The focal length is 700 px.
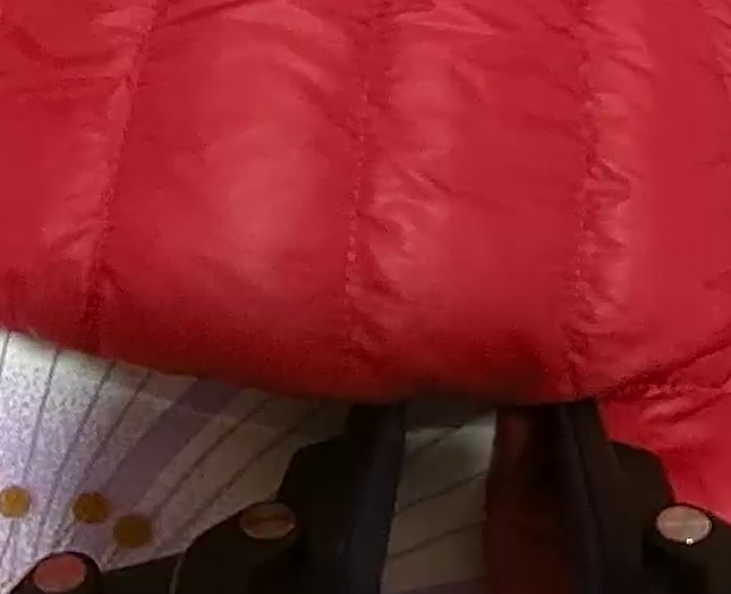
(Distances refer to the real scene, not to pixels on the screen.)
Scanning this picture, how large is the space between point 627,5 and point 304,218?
65 mm

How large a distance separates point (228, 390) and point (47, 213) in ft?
0.131

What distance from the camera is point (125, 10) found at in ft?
0.312

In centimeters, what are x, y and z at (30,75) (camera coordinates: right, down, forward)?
(-5.3, -3.2, 9.6)

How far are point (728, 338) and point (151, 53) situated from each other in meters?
0.099

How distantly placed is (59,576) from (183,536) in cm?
2.9

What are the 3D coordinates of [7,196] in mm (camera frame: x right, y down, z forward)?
(-53, -13, 93)

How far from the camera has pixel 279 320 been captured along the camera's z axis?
8.9 centimetres

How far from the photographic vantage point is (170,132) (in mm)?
89

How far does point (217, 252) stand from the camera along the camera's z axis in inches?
3.40

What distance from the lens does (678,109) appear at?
102 millimetres

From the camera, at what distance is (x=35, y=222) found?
0.300 feet

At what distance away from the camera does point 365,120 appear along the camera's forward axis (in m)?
0.090

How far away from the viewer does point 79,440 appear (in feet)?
0.344

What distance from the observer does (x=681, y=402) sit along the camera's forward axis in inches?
4.14

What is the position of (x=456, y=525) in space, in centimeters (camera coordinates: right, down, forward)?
(1.3, 3.6, 10.7)

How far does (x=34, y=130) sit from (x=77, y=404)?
0.043 m
